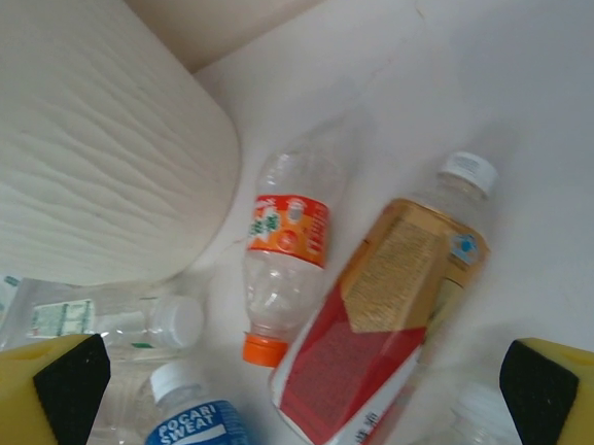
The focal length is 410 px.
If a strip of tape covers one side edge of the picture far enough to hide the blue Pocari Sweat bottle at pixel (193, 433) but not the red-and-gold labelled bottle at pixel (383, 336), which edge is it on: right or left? left
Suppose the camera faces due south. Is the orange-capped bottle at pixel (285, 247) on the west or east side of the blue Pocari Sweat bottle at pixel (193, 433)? west
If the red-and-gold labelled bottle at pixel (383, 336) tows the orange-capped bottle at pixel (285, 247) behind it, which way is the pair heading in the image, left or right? right
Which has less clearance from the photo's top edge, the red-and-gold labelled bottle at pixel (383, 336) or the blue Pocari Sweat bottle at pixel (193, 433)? the red-and-gold labelled bottle
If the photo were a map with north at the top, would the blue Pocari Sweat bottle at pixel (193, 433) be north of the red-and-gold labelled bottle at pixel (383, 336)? no
